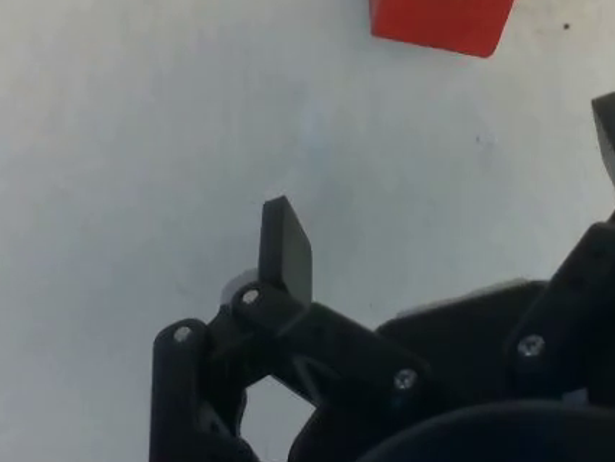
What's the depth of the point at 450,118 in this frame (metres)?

0.414

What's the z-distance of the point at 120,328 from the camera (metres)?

0.501

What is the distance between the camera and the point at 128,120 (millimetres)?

418

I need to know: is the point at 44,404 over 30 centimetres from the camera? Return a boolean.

true

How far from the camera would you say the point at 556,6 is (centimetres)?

38.0

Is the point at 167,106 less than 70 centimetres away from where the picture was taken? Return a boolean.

true

